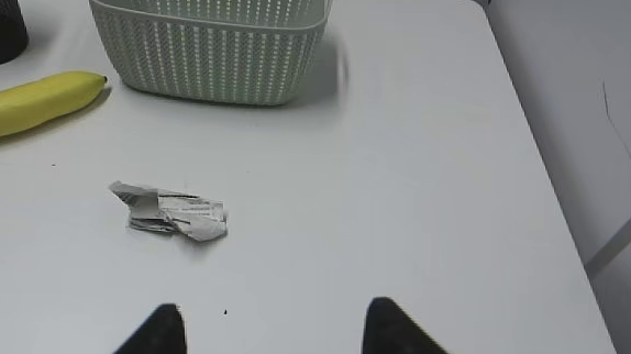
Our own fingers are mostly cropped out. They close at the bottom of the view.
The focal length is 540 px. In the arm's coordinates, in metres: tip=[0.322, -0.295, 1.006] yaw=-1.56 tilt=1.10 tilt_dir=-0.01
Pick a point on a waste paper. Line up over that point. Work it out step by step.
Waste paper: at (169, 212)
Where the gripper would land: below the picture
Error right in the picture ≈ -0.067 m
Error up in the picture ≈ 0.211 m
Picture right, in the arm's axes = (cos(yaw), sin(yaw)) = (cos(-1.56), sin(-1.56)) = (0.011, -1.000)
Picture up, in the arm's axes = (-sin(yaw), cos(yaw)) = (1.000, 0.011)
Move = error right · picture right + error up · picture up = -0.067 · (0.011, -1.000) + 0.211 · (1.000, 0.011) = (0.210, 0.069) m
Target = tip + move = (0.322, -0.295) + (0.210, 0.069) = (0.532, -0.226) m
Distance to move = √(0.210² + 0.069²) = 0.221 m
Already lined up (within 0.02 m)? 0.221 ≥ 0.02, so no
